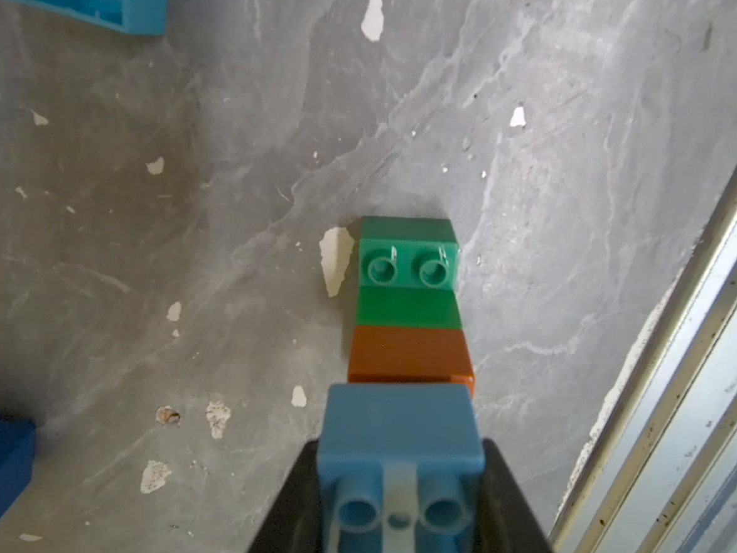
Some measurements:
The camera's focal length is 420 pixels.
Can I get the width of the green brick at (408, 247) (mm)?
Answer: 22
longest dimension the green brick at (408, 247)
Use mm.
Answer: 31
the depth at the green brick at (408, 247) (mm)?
Answer: 131
